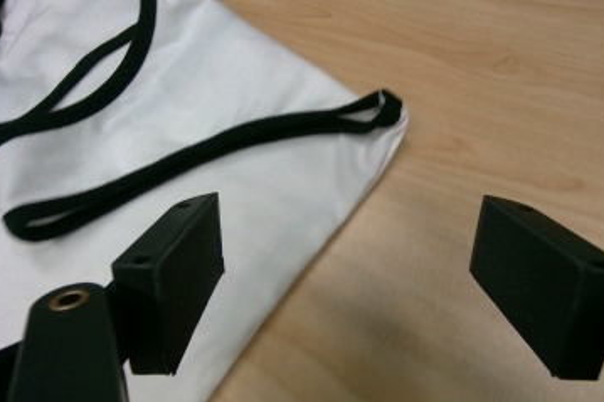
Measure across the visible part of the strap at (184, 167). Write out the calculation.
Physical size ≈ 18.7 cm
Opposite edges: (9, 226), (396, 98)
Apparent size = sqrt((396 - 9)^2 + (226 - 98)^2) = 408 px
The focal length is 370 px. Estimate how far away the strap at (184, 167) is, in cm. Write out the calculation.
Distance = focal length * physical size / apparent size = 370 * 18.7 / 408 = 17.0 cm
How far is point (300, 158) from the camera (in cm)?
17.1
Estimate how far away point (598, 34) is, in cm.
18.9
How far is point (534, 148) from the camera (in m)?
0.160
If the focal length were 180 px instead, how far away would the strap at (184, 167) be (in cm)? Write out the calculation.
Distance = focal length * physical size / apparent size = 180 * 18.7 / 408 = 8.2 cm
